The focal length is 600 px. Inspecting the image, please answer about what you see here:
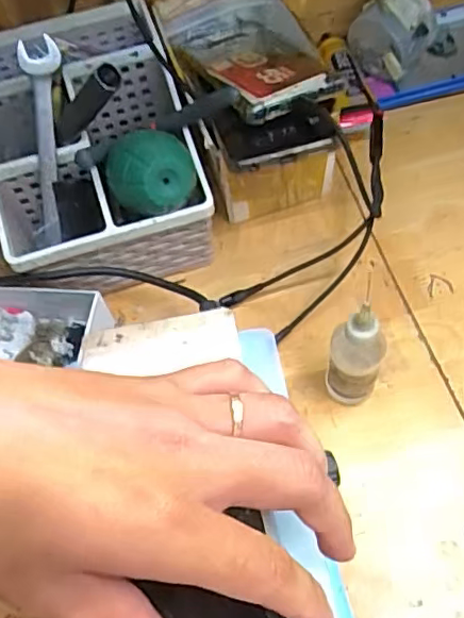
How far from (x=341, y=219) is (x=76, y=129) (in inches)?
9.02

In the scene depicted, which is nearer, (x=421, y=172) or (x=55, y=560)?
(x=55, y=560)

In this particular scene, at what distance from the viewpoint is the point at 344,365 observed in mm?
378

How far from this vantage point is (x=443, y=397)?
41.6 cm

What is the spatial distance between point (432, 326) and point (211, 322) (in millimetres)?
210

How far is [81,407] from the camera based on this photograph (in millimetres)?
202

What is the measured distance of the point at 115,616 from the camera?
0.202m

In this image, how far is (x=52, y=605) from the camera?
0.193 m

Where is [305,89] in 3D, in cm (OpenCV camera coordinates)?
(5.1, -14.9, 41.3)

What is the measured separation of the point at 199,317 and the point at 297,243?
8.11 inches

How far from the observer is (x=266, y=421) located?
0.218 m

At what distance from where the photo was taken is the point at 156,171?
1.300ft

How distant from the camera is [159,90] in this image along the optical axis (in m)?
0.488

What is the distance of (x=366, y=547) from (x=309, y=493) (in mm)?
193

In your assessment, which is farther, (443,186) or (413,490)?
(443,186)

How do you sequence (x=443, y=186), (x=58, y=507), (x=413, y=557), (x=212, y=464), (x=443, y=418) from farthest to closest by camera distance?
(x=443, y=186) > (x=443, y=418) > (x=413, y=557) > (x=212, y=464) > (x=58, y=507)

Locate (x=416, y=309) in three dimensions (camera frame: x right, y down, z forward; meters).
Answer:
(0.140, 0.000, 0.452)

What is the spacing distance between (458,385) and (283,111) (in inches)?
8.93

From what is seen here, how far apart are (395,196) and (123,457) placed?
1.237 ft

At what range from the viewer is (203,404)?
22.0cm

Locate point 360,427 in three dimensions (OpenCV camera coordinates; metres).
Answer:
(0.089, 0.082, 0.410)

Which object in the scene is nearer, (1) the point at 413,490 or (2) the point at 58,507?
(2) the point at 58,507

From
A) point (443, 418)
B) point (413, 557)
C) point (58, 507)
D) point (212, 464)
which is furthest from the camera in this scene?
point (443, 418)
